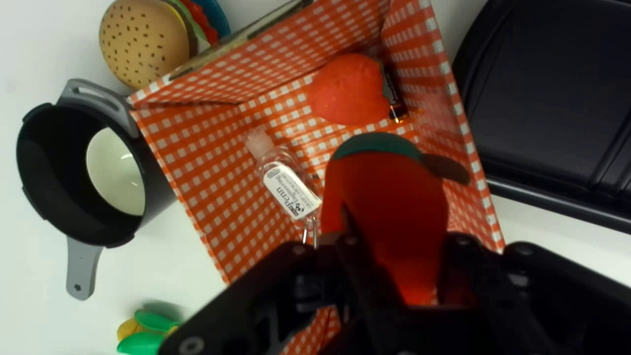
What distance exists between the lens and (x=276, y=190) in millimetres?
300

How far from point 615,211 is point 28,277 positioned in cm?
62.9

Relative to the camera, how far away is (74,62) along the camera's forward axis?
1.123 ft

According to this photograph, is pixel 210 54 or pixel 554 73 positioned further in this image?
pixel 554 73

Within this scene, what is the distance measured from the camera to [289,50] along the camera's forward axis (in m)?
0.228

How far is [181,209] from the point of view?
0.372m

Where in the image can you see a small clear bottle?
[286, 183]

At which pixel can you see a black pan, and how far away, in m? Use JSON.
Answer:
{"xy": [79, 172], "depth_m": 0.328}

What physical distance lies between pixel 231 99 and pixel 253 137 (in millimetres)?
35

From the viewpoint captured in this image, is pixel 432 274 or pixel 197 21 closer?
pixel 432 274

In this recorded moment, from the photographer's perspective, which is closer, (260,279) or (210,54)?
(260,279)

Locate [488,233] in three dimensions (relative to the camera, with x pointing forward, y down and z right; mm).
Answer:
(205, 31, 97)

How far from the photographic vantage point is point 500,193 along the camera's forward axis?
0.883ft

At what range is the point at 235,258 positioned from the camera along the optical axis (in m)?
0.272

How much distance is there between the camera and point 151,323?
16.00 inches

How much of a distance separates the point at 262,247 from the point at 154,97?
143 mm

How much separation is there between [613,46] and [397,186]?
0.662 ft

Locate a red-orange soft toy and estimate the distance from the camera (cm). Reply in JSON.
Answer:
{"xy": [347, 88], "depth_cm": 22.9}

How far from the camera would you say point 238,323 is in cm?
8.9

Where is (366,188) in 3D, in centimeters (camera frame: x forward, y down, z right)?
(15.2, 0.4, 2.1)
